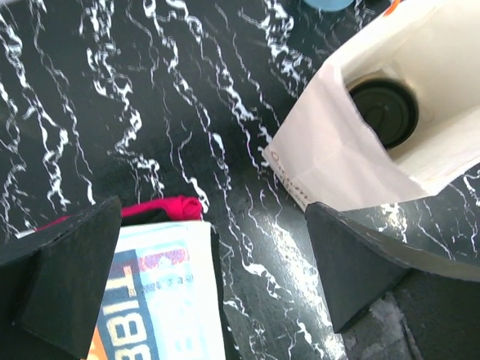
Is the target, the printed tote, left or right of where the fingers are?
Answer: left
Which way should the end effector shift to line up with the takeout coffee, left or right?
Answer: right
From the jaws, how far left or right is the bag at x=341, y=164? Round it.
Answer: right by 0.10 meters
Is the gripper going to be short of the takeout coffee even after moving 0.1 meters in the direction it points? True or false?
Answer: true
